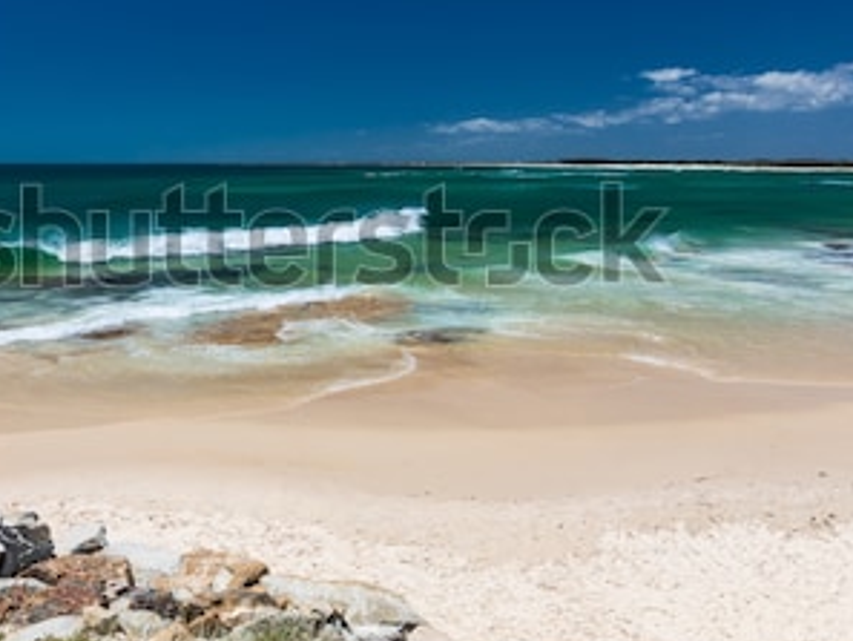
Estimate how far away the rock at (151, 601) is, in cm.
551.2
